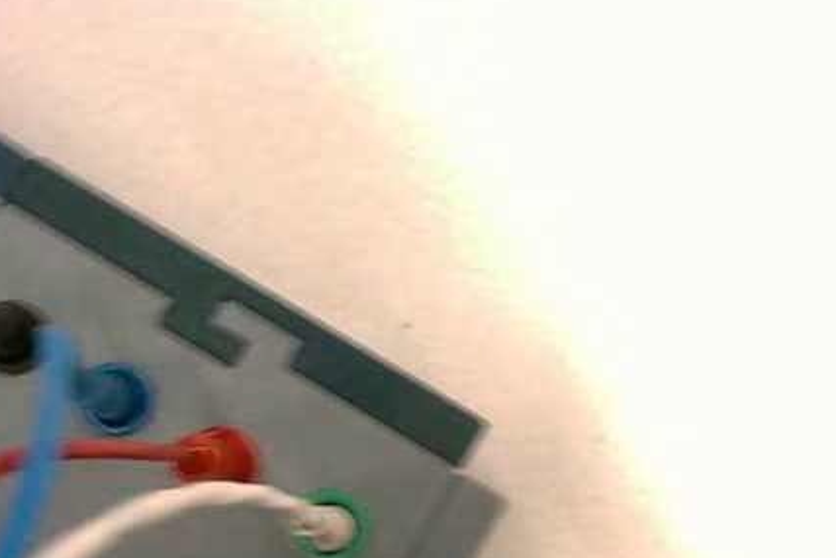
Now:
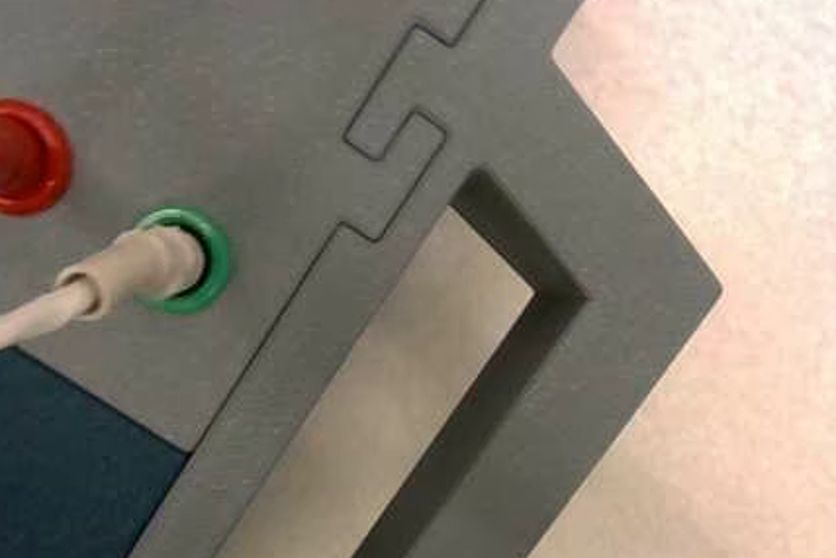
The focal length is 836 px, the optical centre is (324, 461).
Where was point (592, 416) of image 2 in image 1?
out of view
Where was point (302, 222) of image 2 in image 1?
out of view
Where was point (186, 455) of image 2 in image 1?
out of view
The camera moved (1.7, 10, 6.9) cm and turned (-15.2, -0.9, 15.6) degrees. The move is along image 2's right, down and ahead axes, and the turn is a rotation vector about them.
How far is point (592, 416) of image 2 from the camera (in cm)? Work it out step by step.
Match in image 1: out of view, so can't triangulate
Estimated depth ≈ 10.9 cm
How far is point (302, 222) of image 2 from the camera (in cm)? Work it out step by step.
Match in image 1: out of view, so can't triangulate
Estimated depth ≈ 10.2 cm
